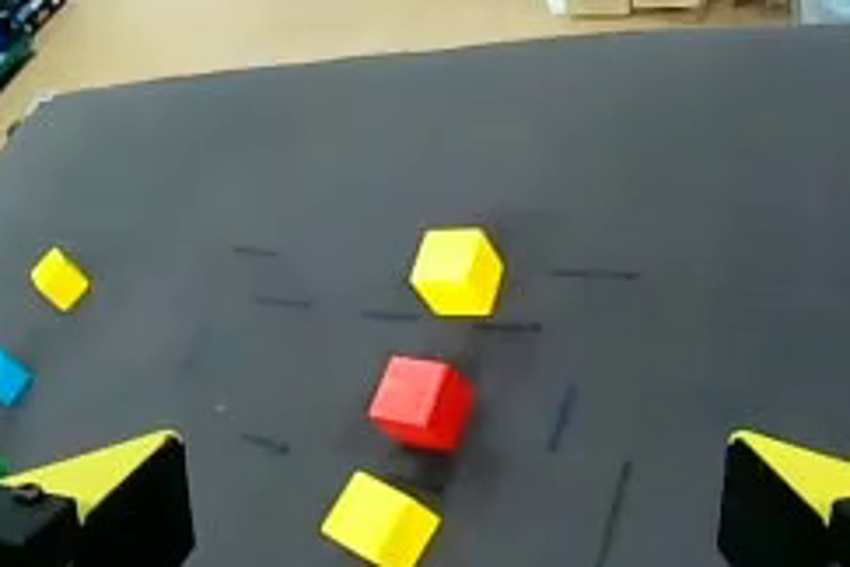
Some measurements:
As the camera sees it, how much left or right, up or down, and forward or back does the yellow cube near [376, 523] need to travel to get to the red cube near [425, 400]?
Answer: Right: 1.8 cm, then up: 4.3 cm, then forward: 3.2 cm.
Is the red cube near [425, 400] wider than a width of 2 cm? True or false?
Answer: True.
